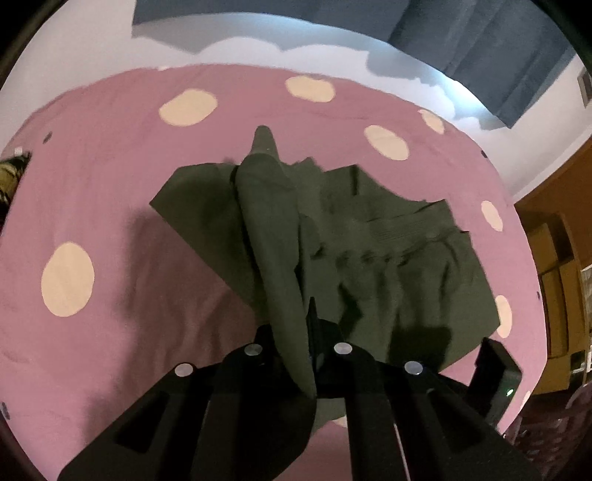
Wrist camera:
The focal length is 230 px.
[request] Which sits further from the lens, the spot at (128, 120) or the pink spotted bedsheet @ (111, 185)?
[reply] Looks like the spot at (128, 120).
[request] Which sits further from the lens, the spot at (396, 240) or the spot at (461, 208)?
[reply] Looks like the spot at (461, 208).
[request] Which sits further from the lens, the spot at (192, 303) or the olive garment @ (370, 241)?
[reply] Looks like the olive garment @ (370, 241).
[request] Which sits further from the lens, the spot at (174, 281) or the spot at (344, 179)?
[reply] Looks like the spot at (344, 179).
